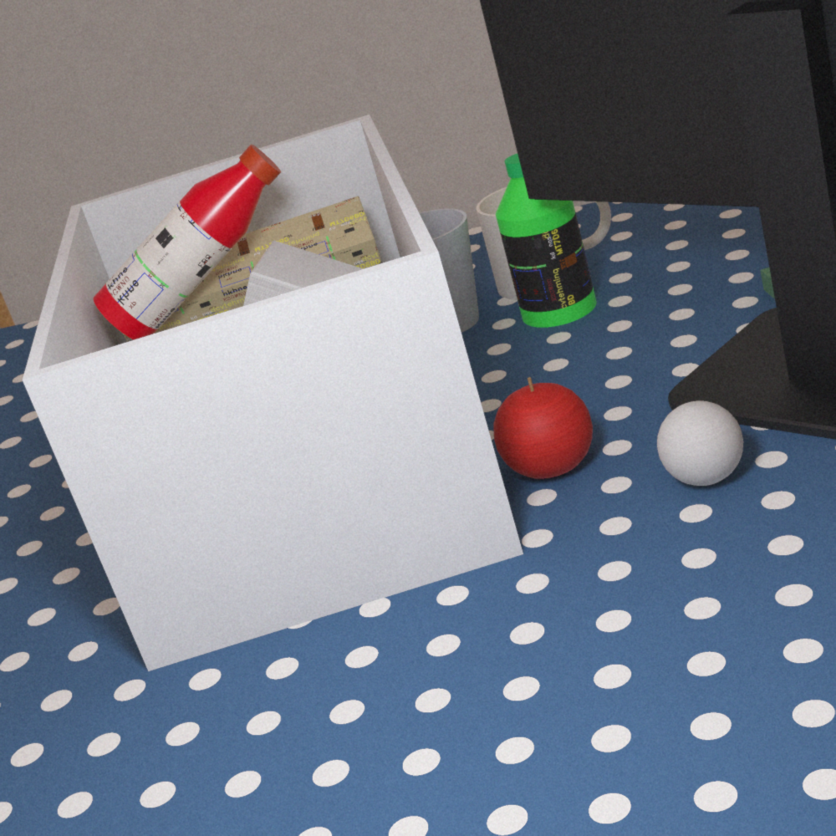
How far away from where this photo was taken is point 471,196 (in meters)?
4.069

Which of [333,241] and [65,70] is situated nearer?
[333,241]

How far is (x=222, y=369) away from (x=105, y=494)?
0.110m

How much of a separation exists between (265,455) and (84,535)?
31.5 cm

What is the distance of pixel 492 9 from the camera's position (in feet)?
3.645

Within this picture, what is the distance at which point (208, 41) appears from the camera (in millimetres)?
3948

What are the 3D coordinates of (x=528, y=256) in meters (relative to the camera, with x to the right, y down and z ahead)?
(0.096, -0.140, 1.256)

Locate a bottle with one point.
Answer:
[543,255]

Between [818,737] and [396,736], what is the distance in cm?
23.6

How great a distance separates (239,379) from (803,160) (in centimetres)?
39.8

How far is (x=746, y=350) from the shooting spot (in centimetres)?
111.9

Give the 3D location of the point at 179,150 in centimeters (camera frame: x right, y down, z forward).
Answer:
(-67.3, -75.3, 410.5)

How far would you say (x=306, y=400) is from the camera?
900 mm

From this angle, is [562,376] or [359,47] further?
[359,47]

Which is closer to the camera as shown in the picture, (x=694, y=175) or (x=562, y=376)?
(x=694, y=175)

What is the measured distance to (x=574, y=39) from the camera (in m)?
1.072

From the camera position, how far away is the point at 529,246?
4.103ft

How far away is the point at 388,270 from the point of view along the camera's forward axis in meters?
0.873
